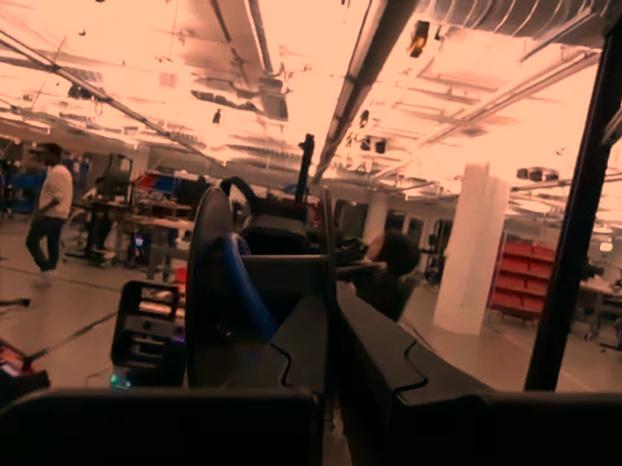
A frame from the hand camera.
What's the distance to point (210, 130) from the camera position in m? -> 5.84 m
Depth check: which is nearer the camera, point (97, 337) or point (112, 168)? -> point (97, 337)
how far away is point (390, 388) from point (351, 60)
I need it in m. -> 2.88 m
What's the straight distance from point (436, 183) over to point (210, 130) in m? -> 3.19 m
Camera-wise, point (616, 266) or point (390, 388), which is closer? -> point (390, 388)
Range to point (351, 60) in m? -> 2.70 m
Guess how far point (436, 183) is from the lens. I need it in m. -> 5.76 m
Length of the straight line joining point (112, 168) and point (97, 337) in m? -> 3.11 m
